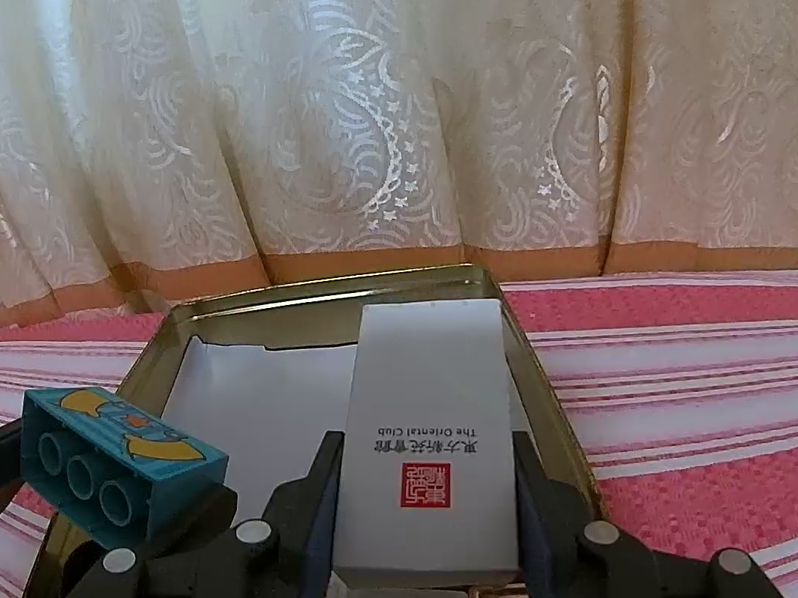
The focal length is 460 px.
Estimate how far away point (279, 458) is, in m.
0.213
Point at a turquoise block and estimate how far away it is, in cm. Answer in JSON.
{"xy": [107, 463], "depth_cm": 10.7}
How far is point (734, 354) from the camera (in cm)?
25.2
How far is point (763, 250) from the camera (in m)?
0.331
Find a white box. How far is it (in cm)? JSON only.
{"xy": [427, 514], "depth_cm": 9.4}
